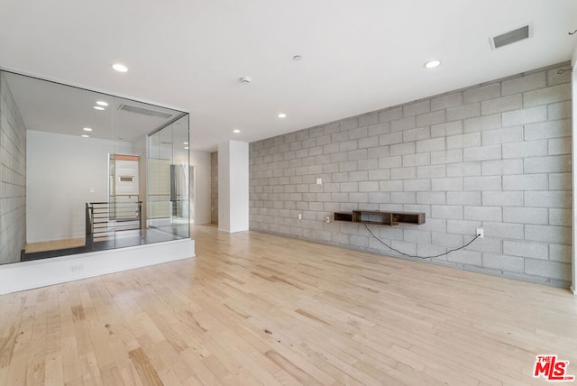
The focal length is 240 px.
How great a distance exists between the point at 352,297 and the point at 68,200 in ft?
14.9

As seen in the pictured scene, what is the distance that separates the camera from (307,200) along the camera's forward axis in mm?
5715

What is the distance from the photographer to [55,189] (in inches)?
146

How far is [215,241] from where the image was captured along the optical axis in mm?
5660

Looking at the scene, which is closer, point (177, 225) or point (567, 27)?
point (567, 27)

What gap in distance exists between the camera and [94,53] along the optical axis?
2510 millimetres

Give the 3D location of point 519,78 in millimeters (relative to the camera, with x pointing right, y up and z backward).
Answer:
(3029, 1494, -3098)

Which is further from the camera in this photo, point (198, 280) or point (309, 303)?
point (198, 280)

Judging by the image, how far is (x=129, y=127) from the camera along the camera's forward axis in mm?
4133

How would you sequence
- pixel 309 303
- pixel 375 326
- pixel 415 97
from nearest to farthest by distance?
pixel 375 326, pixel 309 303, pixel 415 97

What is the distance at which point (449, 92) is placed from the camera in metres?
3.63

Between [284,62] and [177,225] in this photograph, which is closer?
[284,62]

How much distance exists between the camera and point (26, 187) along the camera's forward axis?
132 inches

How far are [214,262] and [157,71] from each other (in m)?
2.87

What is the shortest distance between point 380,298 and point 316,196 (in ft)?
10.2

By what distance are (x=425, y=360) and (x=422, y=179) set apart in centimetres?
294

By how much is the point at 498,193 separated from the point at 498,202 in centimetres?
12

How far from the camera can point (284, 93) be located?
3629 mm

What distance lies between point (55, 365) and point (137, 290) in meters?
1.24

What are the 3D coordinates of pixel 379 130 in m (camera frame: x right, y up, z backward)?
(1.69, 1.17, -4.42)

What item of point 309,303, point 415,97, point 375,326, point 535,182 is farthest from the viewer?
point 415,97

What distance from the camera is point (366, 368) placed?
5.18 ft

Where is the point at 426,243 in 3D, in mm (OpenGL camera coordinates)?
(2255, -830, -3854)
